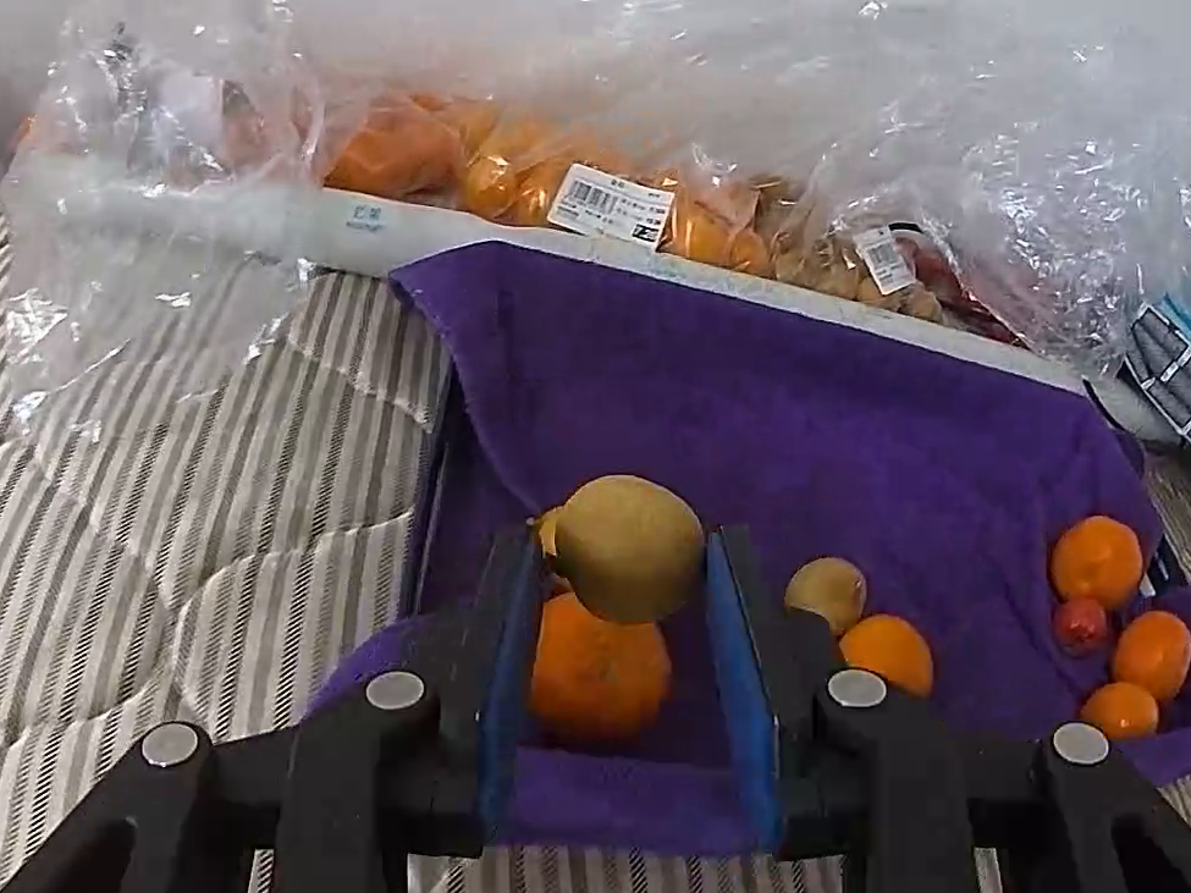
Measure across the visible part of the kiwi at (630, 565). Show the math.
Physical size ~ 2.4 cm
Edges: (630, 475), (630, 622)
Apparent size = 622 - 475 = 147 px
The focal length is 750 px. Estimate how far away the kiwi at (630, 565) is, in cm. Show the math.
Depth = focal length * physical size / apparent size = 750 * 2.4 / 147 = 12.2 cm
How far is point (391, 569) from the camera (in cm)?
21.6
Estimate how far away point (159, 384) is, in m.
0.238
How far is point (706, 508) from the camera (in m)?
0.264
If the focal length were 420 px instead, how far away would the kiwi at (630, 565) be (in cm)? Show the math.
Depth = focal length * physical size / apparent size = 420 * 2.4 / 147 = 6.9 cm
